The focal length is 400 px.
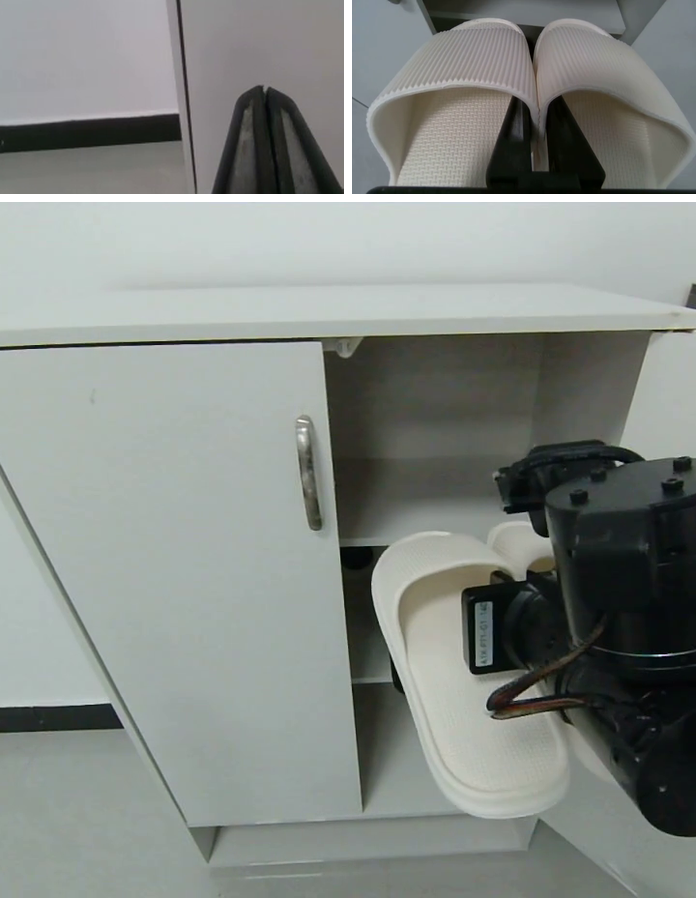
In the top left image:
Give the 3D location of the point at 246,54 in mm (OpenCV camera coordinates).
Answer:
(69, -39, 371)

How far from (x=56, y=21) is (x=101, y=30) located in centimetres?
6.6

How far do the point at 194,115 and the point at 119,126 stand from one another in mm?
362

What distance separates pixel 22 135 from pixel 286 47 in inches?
22.06

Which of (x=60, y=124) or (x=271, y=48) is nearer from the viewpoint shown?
(x=271, y=48)

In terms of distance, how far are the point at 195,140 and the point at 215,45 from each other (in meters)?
0.119

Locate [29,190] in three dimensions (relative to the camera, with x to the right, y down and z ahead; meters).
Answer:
(-0.242, 0.163, 0.727)

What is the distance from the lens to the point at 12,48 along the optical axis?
673mm

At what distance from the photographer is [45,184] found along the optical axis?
0.731m

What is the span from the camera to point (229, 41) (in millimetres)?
362

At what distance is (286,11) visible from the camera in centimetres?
34.5

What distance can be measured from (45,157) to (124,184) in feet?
0.547

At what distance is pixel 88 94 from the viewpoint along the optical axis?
0.725m

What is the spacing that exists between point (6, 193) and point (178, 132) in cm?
31.1

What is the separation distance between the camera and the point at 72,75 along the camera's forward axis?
27.57 inches

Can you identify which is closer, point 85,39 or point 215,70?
point 215,70

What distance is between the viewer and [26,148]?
78.5 cm

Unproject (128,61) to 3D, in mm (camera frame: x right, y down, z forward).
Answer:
(-69, -56, 682)

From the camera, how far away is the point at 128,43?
661 mm

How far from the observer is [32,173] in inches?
29.64
